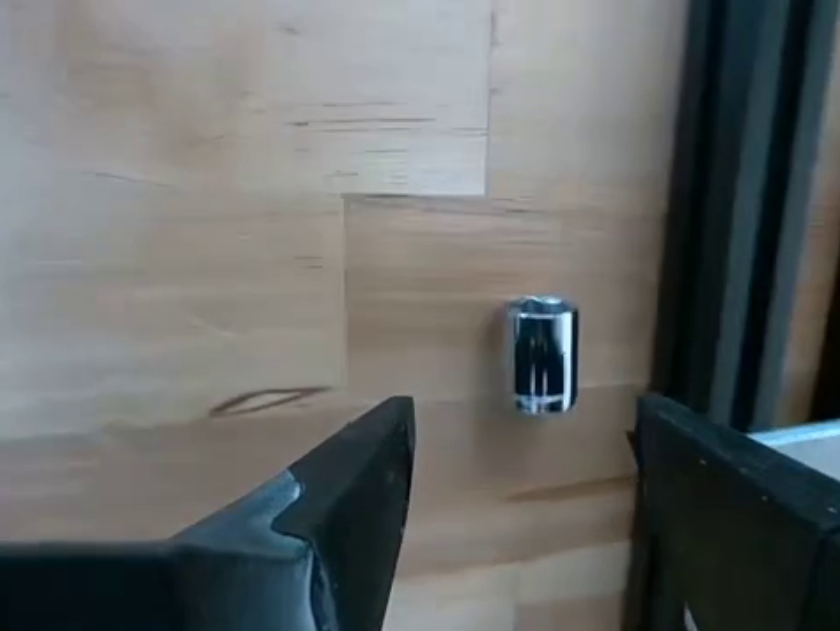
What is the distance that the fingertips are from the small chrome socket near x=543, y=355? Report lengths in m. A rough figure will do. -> 0.02 meters
